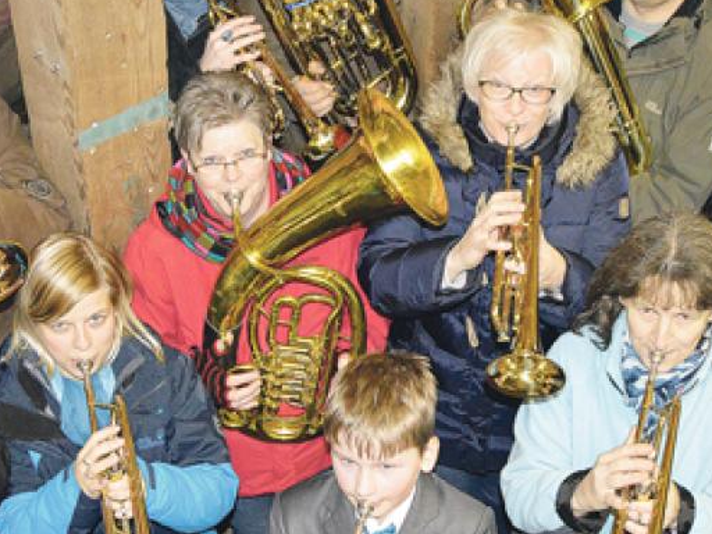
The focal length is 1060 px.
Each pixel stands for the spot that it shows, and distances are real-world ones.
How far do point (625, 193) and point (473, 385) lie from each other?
0.81m

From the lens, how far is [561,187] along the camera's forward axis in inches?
135

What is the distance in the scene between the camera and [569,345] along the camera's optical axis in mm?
3198

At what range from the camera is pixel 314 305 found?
360cm

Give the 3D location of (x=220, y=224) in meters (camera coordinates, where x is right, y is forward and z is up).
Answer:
(-0.44, 3.38, 0.14)

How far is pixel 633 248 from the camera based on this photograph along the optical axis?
2998 millimetres

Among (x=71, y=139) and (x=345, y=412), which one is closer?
(x=345, y=412)

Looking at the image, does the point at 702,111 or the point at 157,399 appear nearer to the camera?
the point at 157,399

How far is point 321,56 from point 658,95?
51.4 inches

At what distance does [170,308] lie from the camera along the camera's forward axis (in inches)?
137

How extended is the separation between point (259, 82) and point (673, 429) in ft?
6.21

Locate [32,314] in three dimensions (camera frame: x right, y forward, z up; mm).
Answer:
(-918, 2966, -136)

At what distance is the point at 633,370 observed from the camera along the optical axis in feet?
10.1

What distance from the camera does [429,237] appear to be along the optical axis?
3461 mm

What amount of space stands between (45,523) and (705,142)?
2608 millimetres

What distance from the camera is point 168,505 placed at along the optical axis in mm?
3035

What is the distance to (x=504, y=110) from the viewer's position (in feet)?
10.9

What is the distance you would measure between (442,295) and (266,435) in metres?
0.79

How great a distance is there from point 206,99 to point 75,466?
1.16 metres

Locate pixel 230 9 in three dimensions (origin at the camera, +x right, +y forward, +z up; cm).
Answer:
(-49, 403, 99)
